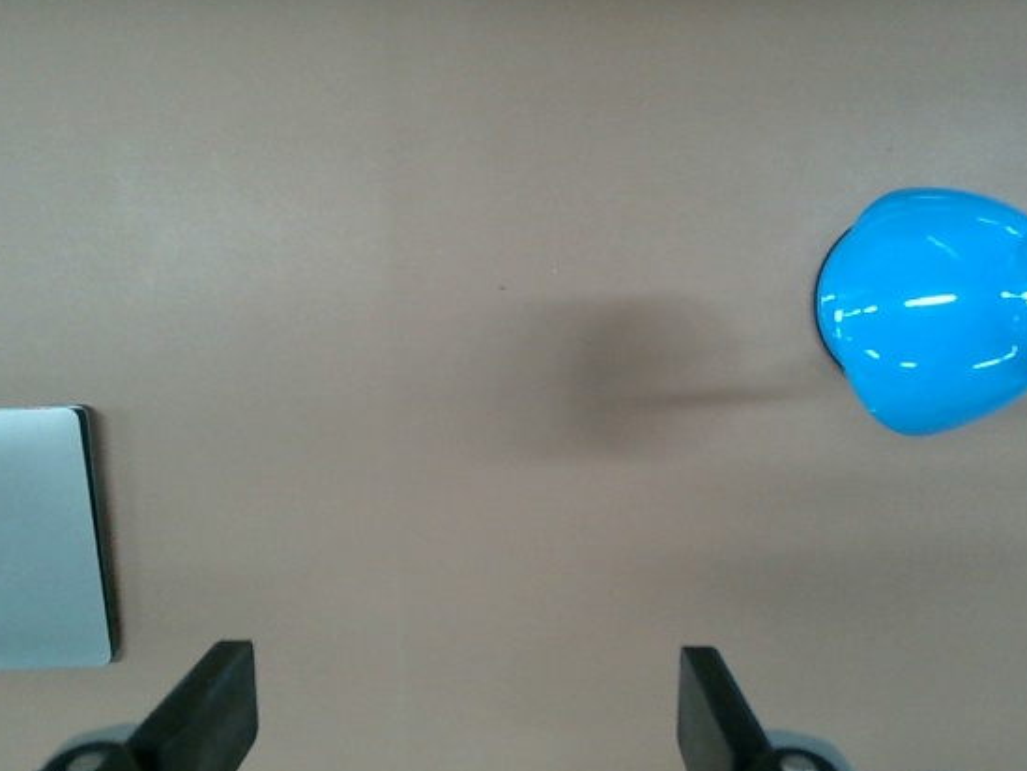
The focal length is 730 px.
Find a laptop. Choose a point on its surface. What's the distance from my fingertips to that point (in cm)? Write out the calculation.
Where the fingertips would meet: pixel (473, 661), depth ≈ 16.4 cm
Laptop: pixel (12, 552), depth ≈ 57.1 cm
Forward = object depth - fingertip depth = 57.1 - 16.4 = 40.7 cm
Right of the fingertips ≈ -39.4 cm
Down from the fingertips ≈ 6.4 cm
Straight-line distance = sqrt(forward^2 + right^2 + down^2) = sqrt(40.7^2 + (-39.4)^2 + 6.4^2) = 57.0 cm
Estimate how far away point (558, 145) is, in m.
0.546
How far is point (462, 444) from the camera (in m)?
0.570
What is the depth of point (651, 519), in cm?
57.6
